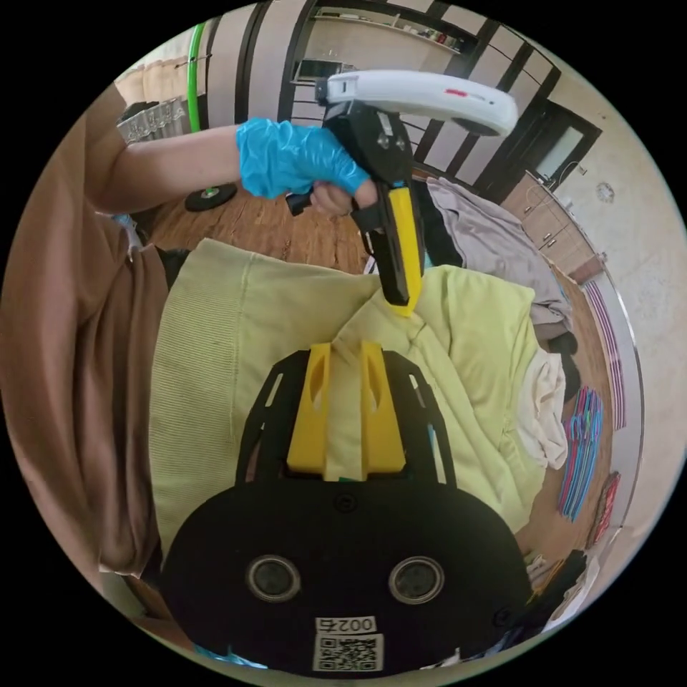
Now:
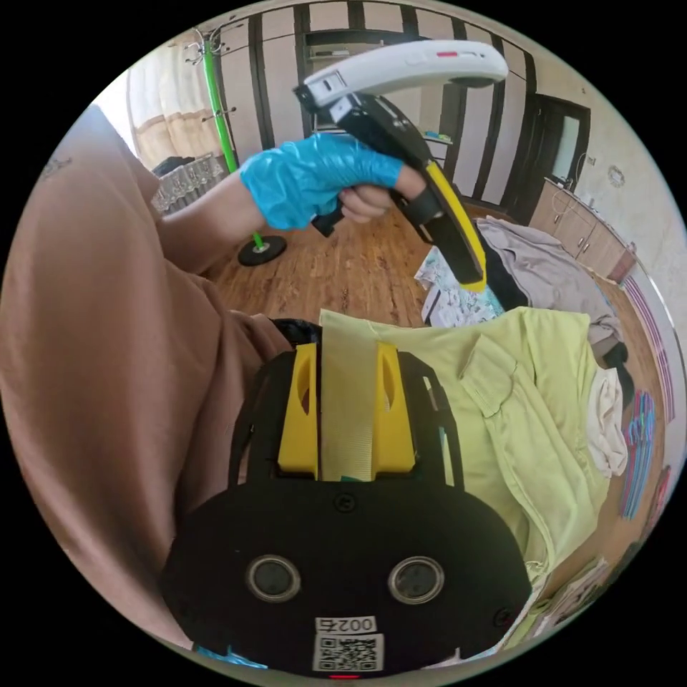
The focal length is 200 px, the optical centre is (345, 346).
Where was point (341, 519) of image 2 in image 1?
on the gripper
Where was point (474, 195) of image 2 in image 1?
[448, 171]
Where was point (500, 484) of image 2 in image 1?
hidden
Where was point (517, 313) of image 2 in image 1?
[441, 271]
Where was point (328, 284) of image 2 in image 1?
[271, 234]
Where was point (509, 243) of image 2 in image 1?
[457, 206]
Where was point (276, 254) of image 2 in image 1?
[224, 200]
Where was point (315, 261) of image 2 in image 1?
[263, 209]
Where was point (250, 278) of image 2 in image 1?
[193, 224]
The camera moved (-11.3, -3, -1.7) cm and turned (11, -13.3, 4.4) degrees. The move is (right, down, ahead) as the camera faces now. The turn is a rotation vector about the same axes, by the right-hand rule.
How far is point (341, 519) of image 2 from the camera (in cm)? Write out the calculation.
In image 1: it moves with the camera, so can't triangulate
Depth: about 4.0 cm
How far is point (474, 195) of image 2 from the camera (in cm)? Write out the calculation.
In image 1: (448, 171)
Lens distortion: too large to triangulate
Depth: about 197.6 cm
